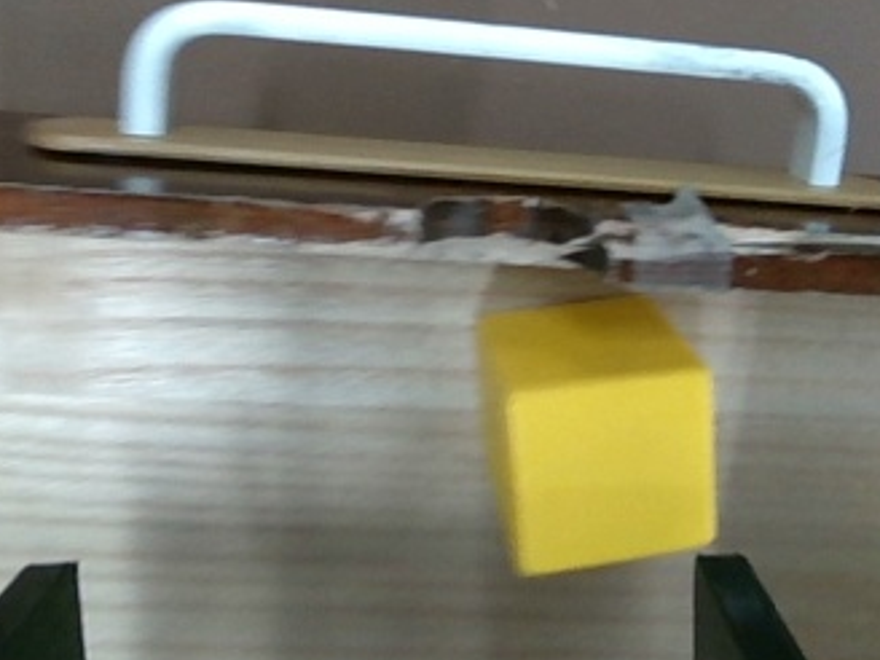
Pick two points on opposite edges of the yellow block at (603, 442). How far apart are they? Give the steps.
Physical span ≈ 6.2 cm
Opposite edges: (585, 304), (620, 559)
Span in the image = √((620 − 585)² + (559 − 304)²) = 257 px
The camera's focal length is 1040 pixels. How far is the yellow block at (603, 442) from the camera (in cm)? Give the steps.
Distance from the camera = focal length × physical span ÷ span in the image = 1040 × 6.2 ÷ 257 = 25.1 cm
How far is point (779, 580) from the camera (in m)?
0.310
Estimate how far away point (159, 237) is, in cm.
19.2
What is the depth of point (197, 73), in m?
0.366
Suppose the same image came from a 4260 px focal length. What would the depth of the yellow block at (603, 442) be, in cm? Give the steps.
Distance from the camera = focal length × physical span ÷ span in the image = 4260 × 6.2 ÷ 257 = 102.8 cm
